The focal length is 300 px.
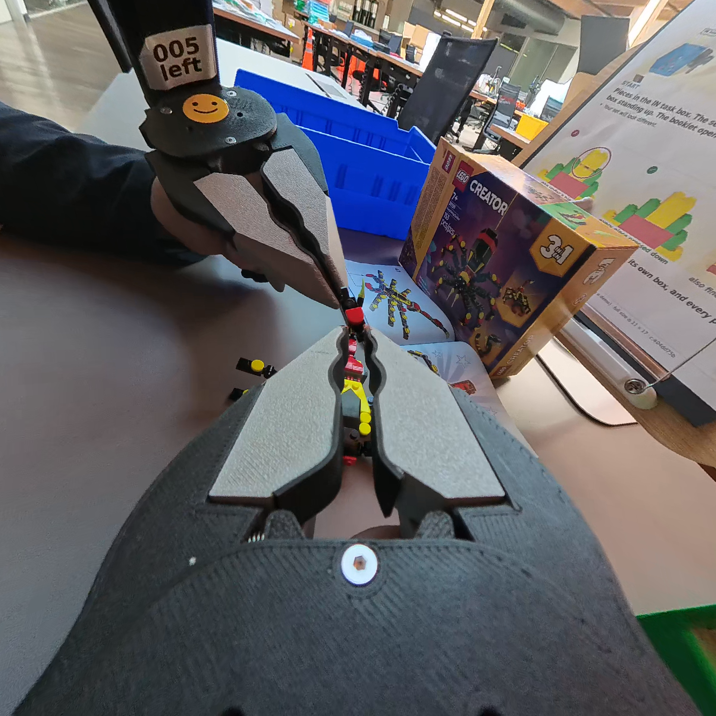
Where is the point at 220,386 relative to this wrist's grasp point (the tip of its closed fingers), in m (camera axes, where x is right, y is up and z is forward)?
(-0.095, -0.034, 0.055)

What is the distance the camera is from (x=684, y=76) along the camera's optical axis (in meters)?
0.25

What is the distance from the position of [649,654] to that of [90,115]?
26.96 inches

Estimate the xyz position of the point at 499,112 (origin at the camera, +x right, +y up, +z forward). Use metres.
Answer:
(1.987, 3.444, 4.207)

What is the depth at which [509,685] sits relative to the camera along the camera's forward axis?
0.04m

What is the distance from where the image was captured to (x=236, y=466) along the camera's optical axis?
0.07m

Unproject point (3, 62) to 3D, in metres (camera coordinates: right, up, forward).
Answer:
(-2.923, 2.440, 2.480)

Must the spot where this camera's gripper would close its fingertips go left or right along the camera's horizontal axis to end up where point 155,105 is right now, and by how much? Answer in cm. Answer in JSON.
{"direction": "left", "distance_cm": 12.0}

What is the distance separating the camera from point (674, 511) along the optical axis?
0.805 feet

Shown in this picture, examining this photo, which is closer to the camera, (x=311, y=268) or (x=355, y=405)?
(x=311, y=268)

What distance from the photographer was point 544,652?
1.62 inches

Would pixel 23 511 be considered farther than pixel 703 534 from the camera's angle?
No

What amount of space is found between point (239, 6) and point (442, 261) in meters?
3.01

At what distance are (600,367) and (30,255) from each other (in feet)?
1.50

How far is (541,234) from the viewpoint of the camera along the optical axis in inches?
8.38

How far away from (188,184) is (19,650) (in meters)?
0.21

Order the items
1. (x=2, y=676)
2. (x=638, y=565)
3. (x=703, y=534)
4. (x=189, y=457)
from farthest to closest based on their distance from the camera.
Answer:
(x=703, y=534) → (x=638, y=565) → (x=2, y=676) → (x=189, y=457)

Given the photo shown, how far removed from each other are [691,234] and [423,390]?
11.41 inches

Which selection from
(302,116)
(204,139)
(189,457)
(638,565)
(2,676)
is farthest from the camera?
(302,116)

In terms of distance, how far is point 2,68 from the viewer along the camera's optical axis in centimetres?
239.0

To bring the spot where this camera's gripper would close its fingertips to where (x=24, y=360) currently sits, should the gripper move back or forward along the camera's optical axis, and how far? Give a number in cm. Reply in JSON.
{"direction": "forward", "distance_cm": 3.1}

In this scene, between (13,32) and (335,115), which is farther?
(13,32)

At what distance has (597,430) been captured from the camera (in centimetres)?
28.5

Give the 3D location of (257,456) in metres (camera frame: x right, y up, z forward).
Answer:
(-0.024, -0.024, 0.072)

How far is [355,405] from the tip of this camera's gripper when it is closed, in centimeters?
6.7

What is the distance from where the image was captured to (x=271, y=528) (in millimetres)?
58

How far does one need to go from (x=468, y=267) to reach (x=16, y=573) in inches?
13.34
